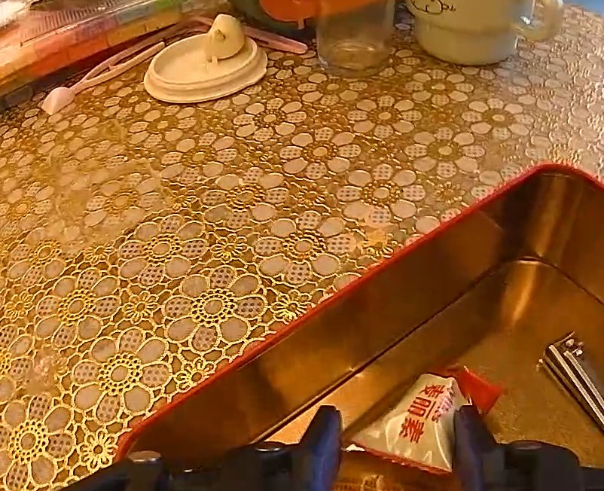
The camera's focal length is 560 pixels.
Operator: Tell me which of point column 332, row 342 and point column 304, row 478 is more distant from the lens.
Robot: Point column 332, row 342.
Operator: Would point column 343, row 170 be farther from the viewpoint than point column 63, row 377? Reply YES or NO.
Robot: YES.
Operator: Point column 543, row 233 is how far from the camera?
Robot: 204 millimetres.
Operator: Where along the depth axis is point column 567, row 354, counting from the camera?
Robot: 187 millimetres.
